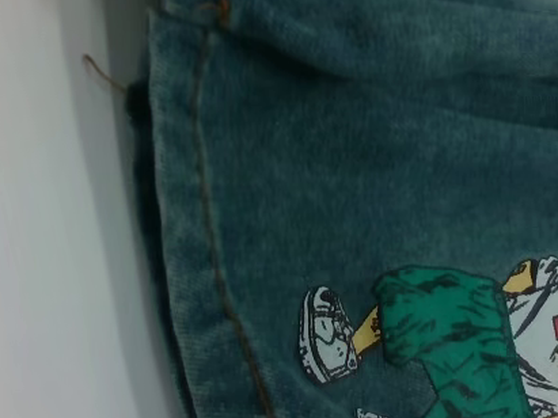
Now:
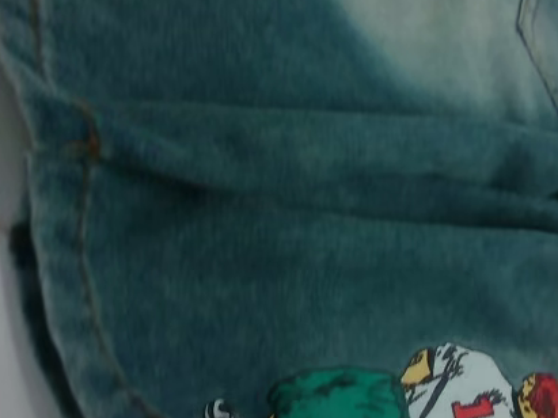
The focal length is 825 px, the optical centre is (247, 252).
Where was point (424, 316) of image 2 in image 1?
[529, 226]
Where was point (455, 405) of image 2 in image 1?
[556, 318]
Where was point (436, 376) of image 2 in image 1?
[538, 288]
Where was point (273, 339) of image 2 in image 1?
[379, 232]
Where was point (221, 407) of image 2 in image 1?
[324, 295]
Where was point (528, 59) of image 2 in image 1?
out of view
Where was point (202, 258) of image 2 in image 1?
[313, 142]
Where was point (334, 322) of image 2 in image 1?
[439, 222]
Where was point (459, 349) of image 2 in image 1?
out of view
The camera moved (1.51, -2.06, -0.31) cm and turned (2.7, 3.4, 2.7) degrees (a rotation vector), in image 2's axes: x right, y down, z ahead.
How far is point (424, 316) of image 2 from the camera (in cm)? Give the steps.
In image 1: (529, 226)
Lens distortion: small
Corrected for the turn = (529, 226) rotated by (-2.7, -3.4, -2.7) degrees = (475, 253)
Parallax in y = 253 - 316 = -63 px
Pixels from centre = 253 - 252 = 1 px
Depth = (focal length · move down - pixels from centre · move ahead) / parallax = (825 · (-2.06) - 1 · (-0.31)) / (-63) = (-1699.5 - (-0.31)) / (-63) = -1699.19 / (-63) = 27.0 cm
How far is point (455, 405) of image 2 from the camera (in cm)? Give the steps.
In image 1: (556, 318)
Lens distortion: small
Corrected for the turn = (556, 318) rotated by (-2.7, -3.4, -2.7) degrees = (506, 342)
Parallax in y = 342 - 405 = -63 px
Pixels from centre = 342 - 252 = 90 px
Depth = (focal length · move down - pixels from centre · move ahead) / parallax = (825 · (-2.06) - 90 · (-0.31)) / (-63) = (-1699.5 - (-27.9)) / (-63) = -1671.6 / (-63) = 26.5 cm
